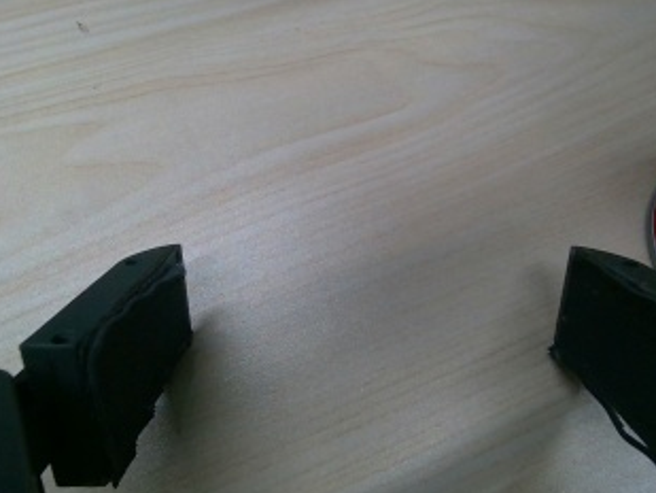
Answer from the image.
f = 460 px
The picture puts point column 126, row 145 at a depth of 12.9 cm.
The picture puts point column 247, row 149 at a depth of 12.8 cm.
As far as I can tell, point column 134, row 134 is 13.1 cm from the camera.
